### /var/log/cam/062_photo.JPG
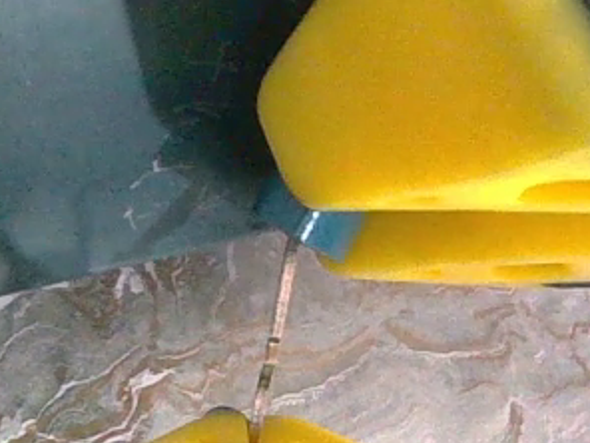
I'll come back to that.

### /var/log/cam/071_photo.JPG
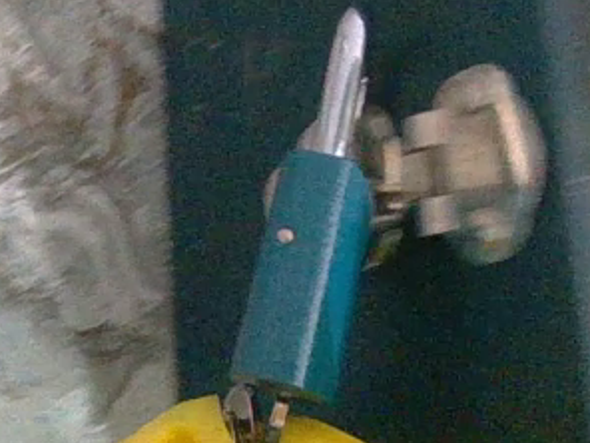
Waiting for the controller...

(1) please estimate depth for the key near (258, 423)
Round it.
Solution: approximately 9 centimetres
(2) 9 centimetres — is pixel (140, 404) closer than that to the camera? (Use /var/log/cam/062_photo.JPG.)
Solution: no
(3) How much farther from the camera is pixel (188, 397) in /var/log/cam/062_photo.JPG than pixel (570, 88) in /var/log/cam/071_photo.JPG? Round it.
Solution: 8 centimetres
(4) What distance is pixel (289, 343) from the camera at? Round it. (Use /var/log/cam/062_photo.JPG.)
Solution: approximately 20 centimetres
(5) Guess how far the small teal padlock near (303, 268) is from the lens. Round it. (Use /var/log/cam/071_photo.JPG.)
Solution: approximately 8 centimetres
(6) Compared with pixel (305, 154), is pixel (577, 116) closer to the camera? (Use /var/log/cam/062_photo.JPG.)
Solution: yes
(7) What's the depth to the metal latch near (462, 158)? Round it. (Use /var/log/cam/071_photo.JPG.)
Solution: approximately 9 centimetres
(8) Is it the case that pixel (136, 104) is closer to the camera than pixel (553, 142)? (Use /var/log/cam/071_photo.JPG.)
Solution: no
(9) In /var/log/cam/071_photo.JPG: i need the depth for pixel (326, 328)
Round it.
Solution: approximately 8 centimetres
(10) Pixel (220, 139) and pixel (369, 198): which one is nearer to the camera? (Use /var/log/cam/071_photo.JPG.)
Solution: pixel (369, 198)
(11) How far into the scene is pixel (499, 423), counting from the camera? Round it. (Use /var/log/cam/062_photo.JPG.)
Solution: approximately 23 centimetres
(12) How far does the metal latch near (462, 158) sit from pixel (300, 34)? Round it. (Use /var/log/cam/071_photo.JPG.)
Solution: approximately 4 centimetres
